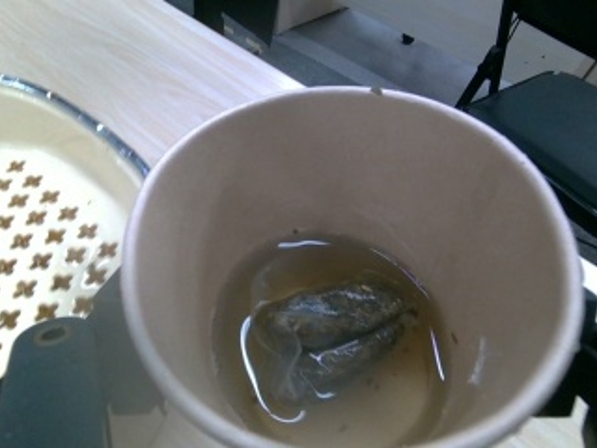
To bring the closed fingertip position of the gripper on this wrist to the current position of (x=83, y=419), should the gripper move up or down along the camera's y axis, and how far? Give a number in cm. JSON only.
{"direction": "down", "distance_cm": 1.7}

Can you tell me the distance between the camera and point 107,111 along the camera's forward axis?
14.15 inches

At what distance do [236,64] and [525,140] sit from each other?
25.52 inches

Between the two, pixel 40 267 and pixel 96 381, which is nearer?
pixel 96 381

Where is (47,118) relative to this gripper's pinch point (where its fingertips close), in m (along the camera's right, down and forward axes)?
(-0.107, -0.049, 0.047)

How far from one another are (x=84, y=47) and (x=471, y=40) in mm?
1327

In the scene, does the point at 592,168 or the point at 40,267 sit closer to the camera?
the point at 40,267

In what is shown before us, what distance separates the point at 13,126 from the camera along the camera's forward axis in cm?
16.6

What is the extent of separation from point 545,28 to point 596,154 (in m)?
0.268

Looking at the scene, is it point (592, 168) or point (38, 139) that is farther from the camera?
point (592, 168)

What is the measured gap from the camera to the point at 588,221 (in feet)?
2.491

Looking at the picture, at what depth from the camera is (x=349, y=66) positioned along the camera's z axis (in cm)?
175.9

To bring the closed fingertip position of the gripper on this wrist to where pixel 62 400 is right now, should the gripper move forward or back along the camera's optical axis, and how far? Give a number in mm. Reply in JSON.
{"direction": "back", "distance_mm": 62}

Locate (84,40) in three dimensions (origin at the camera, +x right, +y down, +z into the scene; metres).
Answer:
(-0.233, -0.201, 0.432)

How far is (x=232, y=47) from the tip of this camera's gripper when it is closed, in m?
0.408

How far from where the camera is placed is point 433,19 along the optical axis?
1.419m

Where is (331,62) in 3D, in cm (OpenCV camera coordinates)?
(14.2, -70.2, 176.3)

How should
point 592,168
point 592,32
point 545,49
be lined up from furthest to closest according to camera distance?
point 545,49 → point 592,168 → point 592,32

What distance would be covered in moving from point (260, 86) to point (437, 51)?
5.966 ft

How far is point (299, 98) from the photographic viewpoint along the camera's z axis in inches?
3.83

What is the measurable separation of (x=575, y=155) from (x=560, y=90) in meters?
0.244

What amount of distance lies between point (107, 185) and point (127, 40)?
361 millimetres

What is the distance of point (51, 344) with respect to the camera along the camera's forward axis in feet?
0.196

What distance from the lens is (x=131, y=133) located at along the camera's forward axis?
343 mm

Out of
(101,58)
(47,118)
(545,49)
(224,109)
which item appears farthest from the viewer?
(545,49)

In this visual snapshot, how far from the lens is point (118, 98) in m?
0.373

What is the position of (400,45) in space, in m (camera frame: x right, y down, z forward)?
(0.485, -0.851, 1.941)
